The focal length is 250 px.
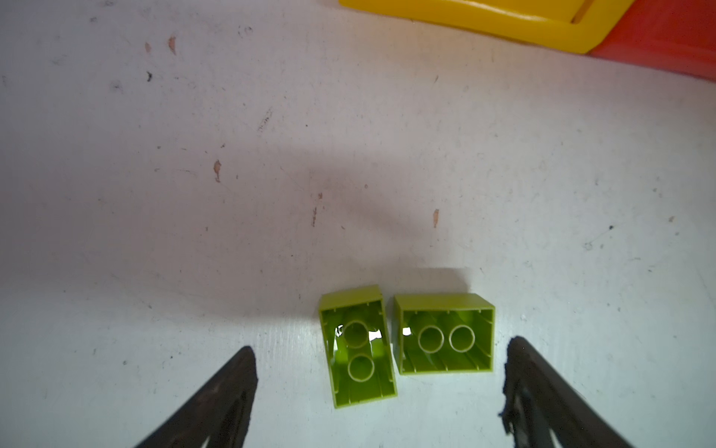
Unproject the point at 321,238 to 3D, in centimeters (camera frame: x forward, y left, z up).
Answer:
(13.9, 2.1, -1.0)

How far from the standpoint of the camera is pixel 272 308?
14.0cm

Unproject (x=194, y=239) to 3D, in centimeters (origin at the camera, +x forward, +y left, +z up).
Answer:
(13.6, 9.0, -1.0)

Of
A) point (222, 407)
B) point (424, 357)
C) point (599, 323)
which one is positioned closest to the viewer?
point (222, 407)

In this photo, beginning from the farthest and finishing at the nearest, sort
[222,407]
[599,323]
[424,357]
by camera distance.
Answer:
[599,323] > [424,357] > [222,407]

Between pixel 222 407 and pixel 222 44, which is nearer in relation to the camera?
pixel 222 407

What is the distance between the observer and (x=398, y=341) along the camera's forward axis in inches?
5.02

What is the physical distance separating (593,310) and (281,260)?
0.188 m

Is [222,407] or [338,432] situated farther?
[338,432]

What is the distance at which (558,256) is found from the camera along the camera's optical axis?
14.8 cm

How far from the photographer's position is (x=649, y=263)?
0.152 metres

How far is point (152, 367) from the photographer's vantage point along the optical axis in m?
0.139

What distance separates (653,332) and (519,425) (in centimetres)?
14.8

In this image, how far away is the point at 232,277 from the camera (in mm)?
138

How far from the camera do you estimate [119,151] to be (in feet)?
0.431

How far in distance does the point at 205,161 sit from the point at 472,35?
15.9 centimetres

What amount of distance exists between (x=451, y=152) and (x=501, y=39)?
6.4cm

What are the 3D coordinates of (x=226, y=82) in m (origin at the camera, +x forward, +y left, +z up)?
(0.132, 0.071, 0.068)

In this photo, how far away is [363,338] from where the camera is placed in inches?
4.89

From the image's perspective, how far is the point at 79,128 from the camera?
13.0 centimetres

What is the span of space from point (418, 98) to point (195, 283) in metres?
0.155

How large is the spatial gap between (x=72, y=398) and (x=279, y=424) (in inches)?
4.45
